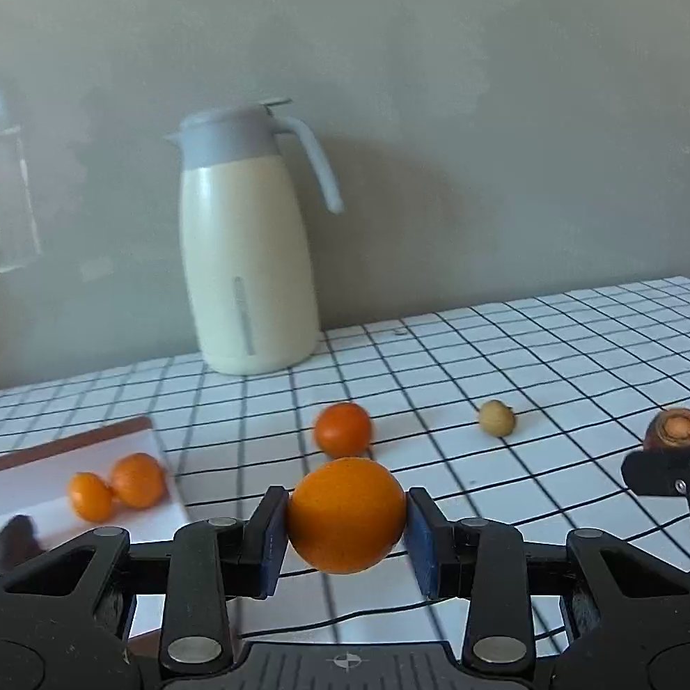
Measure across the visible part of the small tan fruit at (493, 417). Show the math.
Physical size ≈ 3.2 cm
Edge pixels: (477, 409), (515, 428)
Size in the image = √((515 − 477)² + (428 − 409)²) = 42 px
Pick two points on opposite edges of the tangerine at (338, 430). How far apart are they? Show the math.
Physical size ≈ 4.2 cm
Edge pixels: (312, 433), (371, 427)
Size in the image = √((371 − 312)² + (433 − 427)²) = 59 px
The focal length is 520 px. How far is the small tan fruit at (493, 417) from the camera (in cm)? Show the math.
Depth = focal length × physical size / size in the image = 520 × 3.2 / 42 = 39.6 cm
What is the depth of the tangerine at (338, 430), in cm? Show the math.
Depth = focal length × physical size / size in the image = 520 × 4.2 / 59 = 37.0 cm
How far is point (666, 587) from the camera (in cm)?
7.2
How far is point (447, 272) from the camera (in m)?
0.668
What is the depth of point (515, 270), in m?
0.680
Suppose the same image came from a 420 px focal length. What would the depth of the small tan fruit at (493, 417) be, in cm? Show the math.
Depth = focal length × physical size / size in the image = 420 × 3.2 / 42 = 32.0 cm
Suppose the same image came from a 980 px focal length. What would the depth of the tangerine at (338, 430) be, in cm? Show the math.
Depth = focal length × physical size / size in the image = 980 × 4.2 / 59 = 69.8 cm
